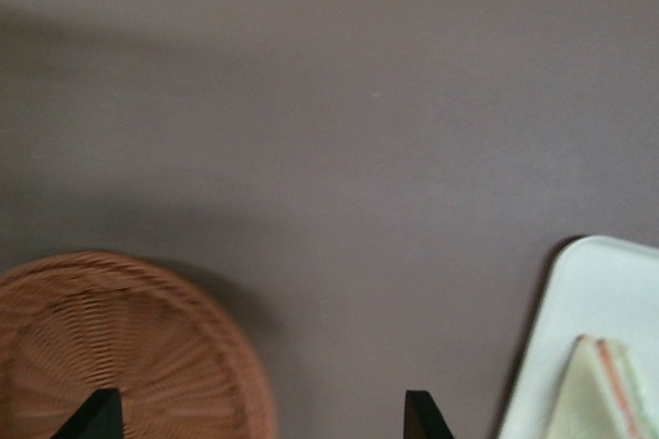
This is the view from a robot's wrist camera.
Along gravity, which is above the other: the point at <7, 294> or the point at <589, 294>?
the point at <7, 294>
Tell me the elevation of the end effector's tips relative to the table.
~27 centimeters
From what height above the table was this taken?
~42 centimeters
